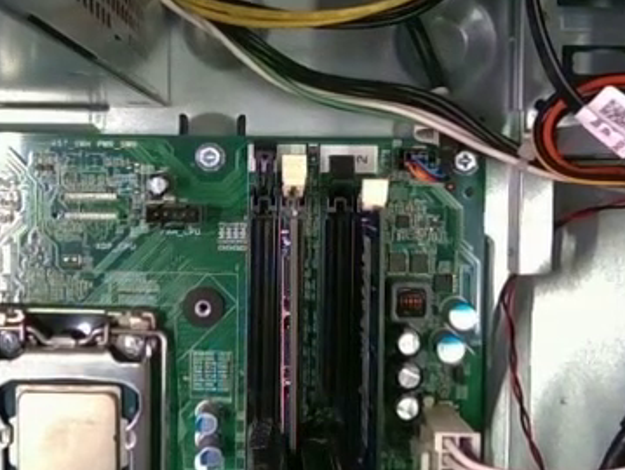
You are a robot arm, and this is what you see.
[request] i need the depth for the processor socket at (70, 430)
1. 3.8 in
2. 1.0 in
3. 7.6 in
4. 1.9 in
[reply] 3
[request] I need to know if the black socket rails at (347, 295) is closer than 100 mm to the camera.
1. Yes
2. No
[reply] 2
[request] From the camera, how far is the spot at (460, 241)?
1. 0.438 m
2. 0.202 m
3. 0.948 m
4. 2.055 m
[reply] 2
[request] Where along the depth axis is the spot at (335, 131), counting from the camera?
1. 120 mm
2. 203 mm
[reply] 2
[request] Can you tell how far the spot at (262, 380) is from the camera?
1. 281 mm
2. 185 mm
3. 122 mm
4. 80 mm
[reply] 2
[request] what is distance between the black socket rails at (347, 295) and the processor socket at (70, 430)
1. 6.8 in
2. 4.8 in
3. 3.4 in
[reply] 3
